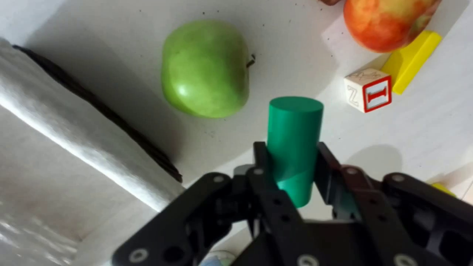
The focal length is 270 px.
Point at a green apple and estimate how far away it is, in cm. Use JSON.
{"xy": [205, 70], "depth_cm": 18.8}
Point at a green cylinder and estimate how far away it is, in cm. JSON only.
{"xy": [294, 126], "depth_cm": 14.3}
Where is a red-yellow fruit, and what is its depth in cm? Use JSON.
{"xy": [388, 22], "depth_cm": 19.3}
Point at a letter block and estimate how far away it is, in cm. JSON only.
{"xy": [369, 90], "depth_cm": 25.2}
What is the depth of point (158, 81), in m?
0.235
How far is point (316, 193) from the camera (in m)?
0.334
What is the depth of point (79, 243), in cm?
29.3
